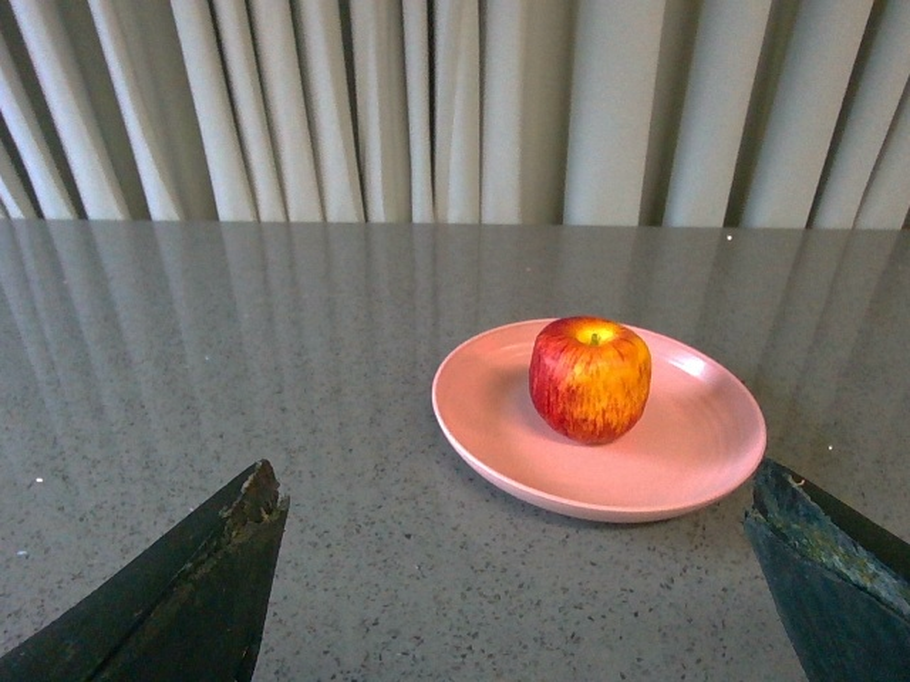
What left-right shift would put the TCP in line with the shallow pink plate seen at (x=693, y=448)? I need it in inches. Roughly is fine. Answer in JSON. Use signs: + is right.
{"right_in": 5}
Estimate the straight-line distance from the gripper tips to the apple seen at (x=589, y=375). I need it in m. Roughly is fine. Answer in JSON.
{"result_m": 0.21}
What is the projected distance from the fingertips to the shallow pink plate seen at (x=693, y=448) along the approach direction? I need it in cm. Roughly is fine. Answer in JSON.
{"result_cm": 18}
